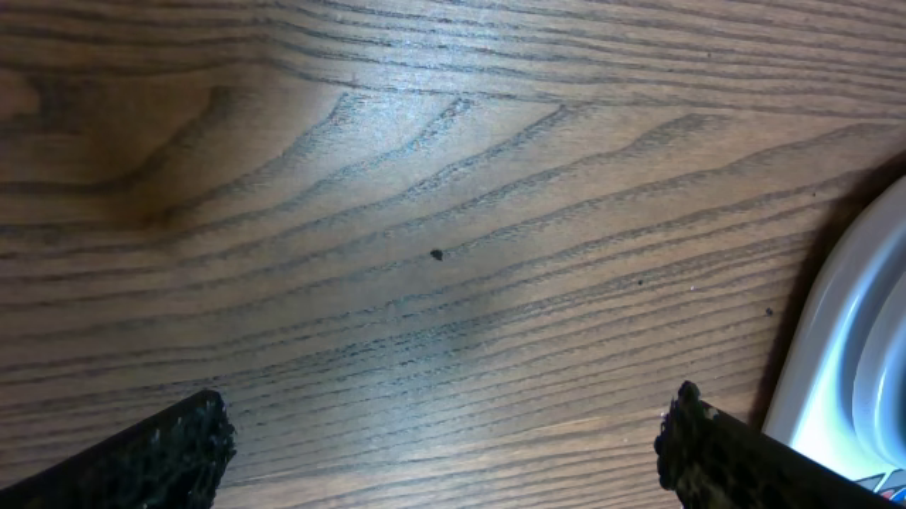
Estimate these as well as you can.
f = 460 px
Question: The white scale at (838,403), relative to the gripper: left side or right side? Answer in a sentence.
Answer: I'm going with right.

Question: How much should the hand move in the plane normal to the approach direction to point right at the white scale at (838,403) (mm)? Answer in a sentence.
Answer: Go 169mm to the right and 74mm down.

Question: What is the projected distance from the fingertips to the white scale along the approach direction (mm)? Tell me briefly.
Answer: Close to 80mm.

